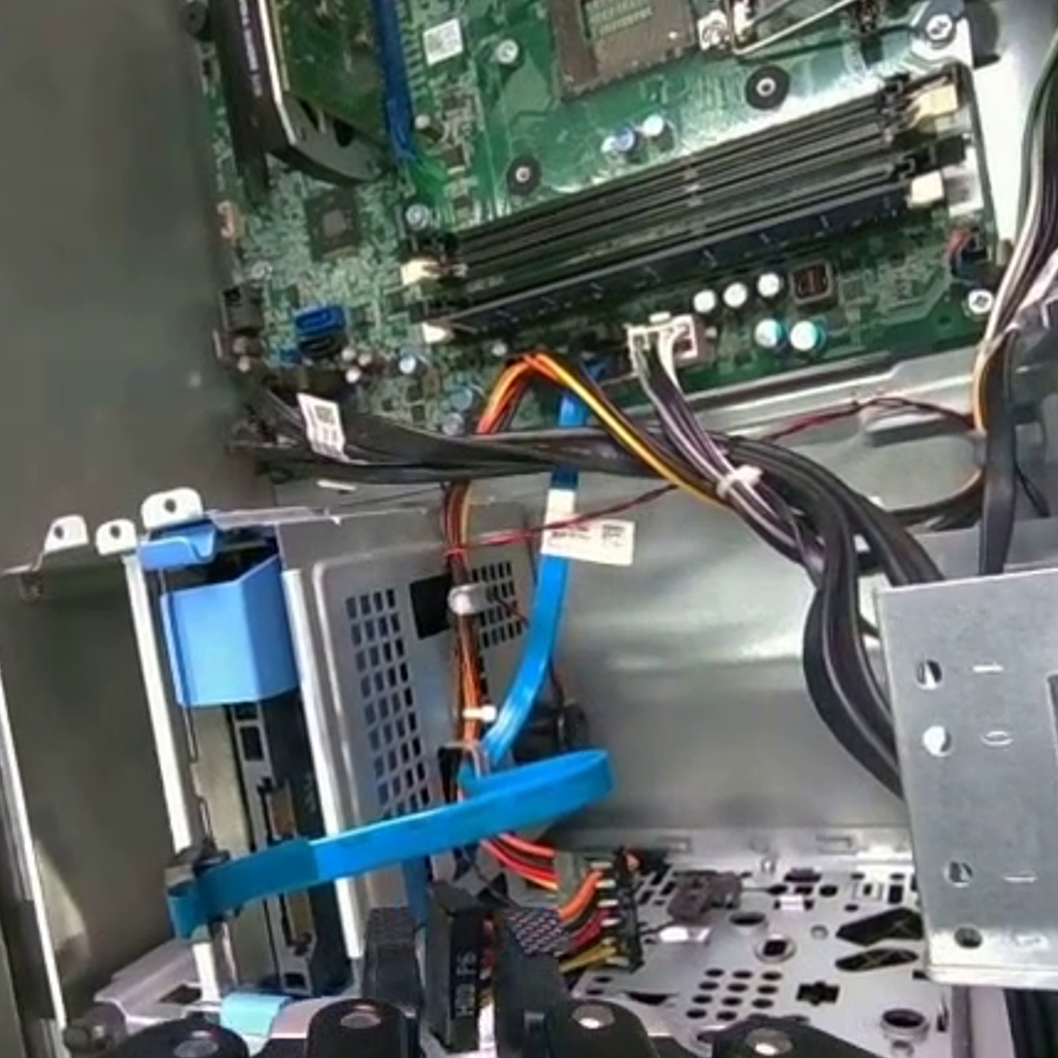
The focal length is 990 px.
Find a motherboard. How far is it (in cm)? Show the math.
Pixel: (475, 169)
Opposite edges: (218, 201), (982, 201)
Span in pixels = 982 - 218 = 764 px
Physical span ≈ 25.3 cm
Distance = focal length · physical span / span in pixels = 990 · 25.3 / 764 = 32.8 cm
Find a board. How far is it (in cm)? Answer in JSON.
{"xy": [495, 105], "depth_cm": 31.7}
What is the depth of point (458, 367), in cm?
33.2
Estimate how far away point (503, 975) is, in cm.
13.7
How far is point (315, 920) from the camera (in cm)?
22.2
